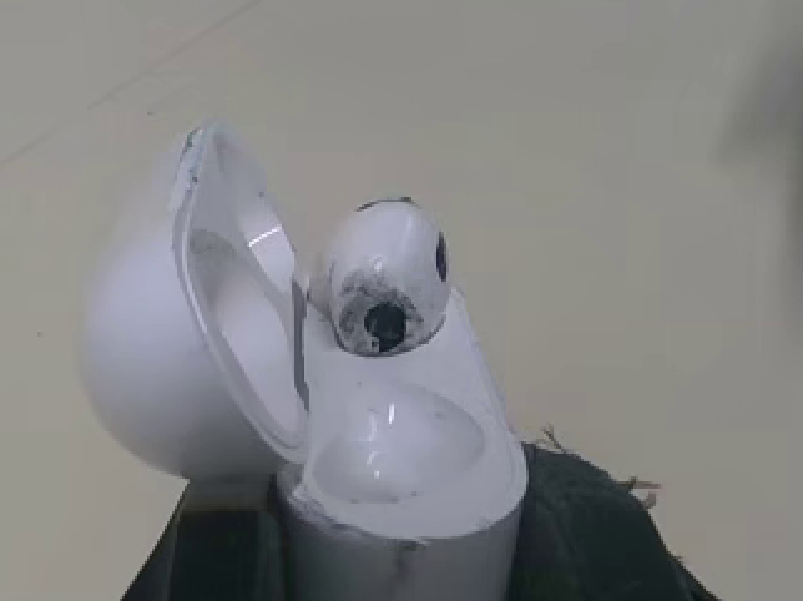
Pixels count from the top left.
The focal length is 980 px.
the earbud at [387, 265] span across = 1.2 cm
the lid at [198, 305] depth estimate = 7.2 cm
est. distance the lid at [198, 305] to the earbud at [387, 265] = 2.3 cm
